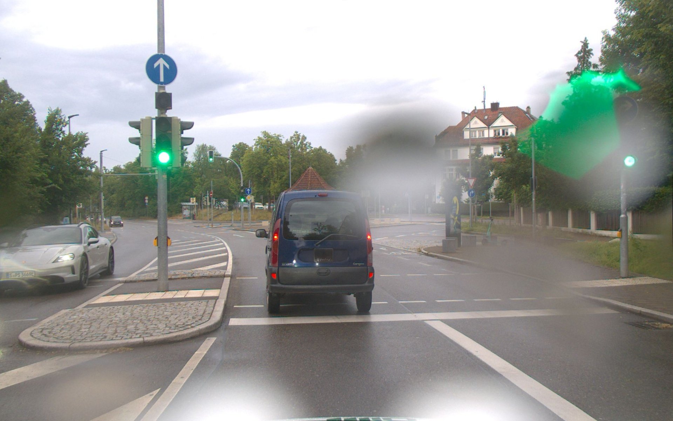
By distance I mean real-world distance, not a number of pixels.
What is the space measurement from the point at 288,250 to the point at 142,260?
45.6ft

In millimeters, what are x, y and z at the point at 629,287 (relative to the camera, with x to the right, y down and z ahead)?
(5440, 1454, 10712)

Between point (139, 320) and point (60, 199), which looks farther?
point (60, 199)

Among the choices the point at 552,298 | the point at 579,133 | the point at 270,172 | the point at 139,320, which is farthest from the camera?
the point at 270,172

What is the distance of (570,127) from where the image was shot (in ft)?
128

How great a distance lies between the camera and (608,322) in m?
8.02

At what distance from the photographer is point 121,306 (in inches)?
364

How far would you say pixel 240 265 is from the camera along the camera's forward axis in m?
16.4

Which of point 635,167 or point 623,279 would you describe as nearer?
point 623,279

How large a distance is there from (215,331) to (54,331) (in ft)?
6.66

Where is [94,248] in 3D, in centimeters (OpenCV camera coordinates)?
(-591, 95, 1352)

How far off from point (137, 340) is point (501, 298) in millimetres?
6265

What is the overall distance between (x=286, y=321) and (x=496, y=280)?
6037 mm

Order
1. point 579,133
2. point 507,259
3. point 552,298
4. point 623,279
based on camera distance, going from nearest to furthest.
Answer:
point 552,298 < point 623,279 < point 507,259 < point 579,133

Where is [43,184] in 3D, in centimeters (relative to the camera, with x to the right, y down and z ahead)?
(-1844, -136, 3493)

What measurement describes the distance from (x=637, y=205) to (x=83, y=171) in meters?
34.3

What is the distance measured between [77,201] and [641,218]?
3470 centimetres

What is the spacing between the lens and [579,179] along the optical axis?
36.5 meters

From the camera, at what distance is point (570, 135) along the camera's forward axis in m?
37.6

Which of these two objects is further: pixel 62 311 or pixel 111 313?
pixel 62 311

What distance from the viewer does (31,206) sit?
3123cm

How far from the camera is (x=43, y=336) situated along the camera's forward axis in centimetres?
692

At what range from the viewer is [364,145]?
249ft
